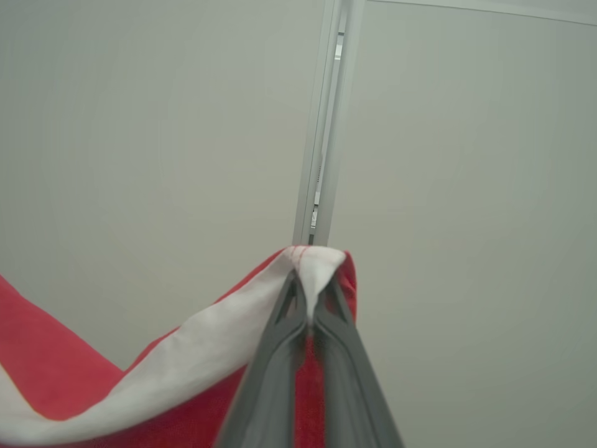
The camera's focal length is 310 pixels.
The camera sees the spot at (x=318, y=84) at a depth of 0.55 metres.
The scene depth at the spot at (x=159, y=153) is 0.64 metres.
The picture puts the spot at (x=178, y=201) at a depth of 0.65 metres.
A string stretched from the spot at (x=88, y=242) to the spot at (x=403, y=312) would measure 0.70 metres.
